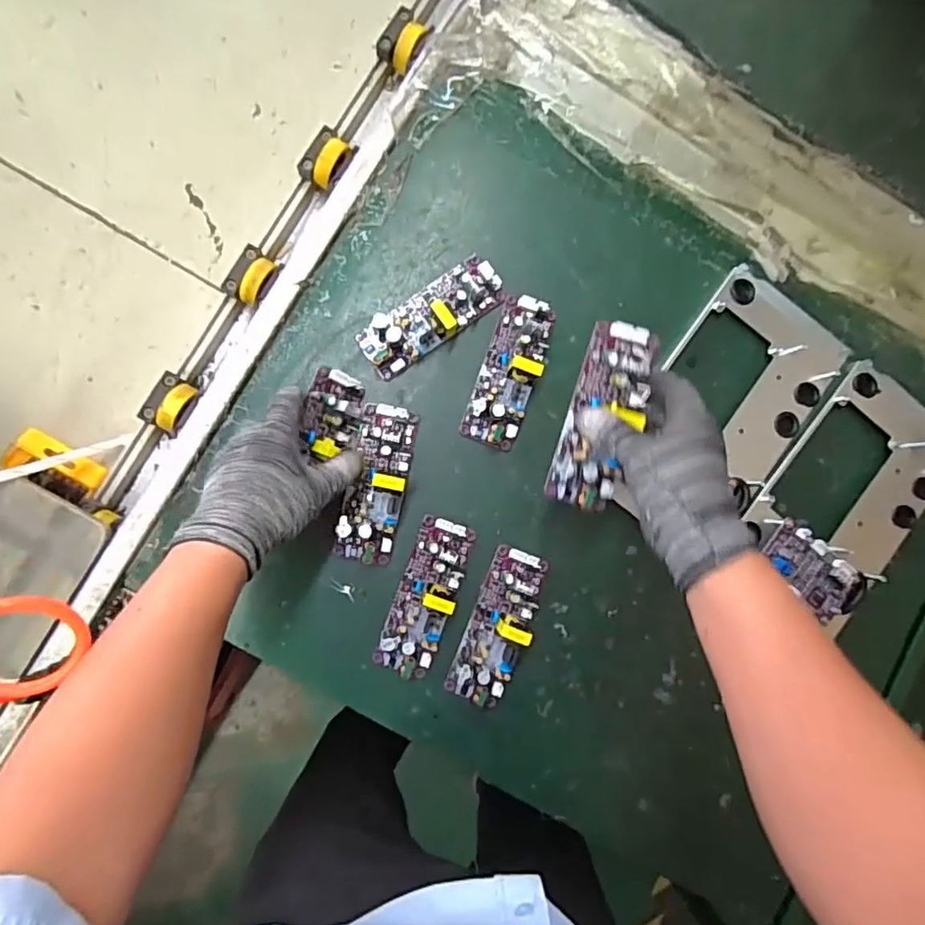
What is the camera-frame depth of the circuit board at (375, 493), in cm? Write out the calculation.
Edges: (396, 406), (358, 561)
Actual size parallel to the image plane ≈ 14.3 cm
Size in pixels = √((396 − 358)² + (561 − 406)²) = 160 px
Focal length ≈ 580 px
Depth = focal length × actual size ÷ size in pixels = 580 × 14.3 ÷ 160 = 51.8 cm
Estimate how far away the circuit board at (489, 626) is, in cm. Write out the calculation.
Edges: (531, 554), (472, 704)
Actual size parallel to the image plane ≈ 14.7 cm
Size in pixels = √((531 − 472)² + (704 − 554)²) = 161 px
Depth = focal length × actual size ÷ size in pixels = 580 × 14.7 ÷ 161 = 53.0 cm
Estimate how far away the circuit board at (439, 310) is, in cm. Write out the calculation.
Edges: (365, 358), (495, 269)
Actual size parallel to the image plane ≈ 14.7 cm
Size in pixels = √((495 − 365)² + (358 − 269)²) = 158 px
Depth = focal length × actual size ÷ size in pixels = 580 × 14.7 ÷ 158 = 54.0 cm
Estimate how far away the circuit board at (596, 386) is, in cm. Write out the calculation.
Edges: (635, 324), (577, 508)
Actual size parallel to the image plane ≈ 15.0 cm
Size in pixels = √((635 − 577)² + (508 − 324)²) = 193 px
Depth = focal length × actual size ÷ size in pixels = 580 × 15.0 ÷ 193 = 45.1 cm
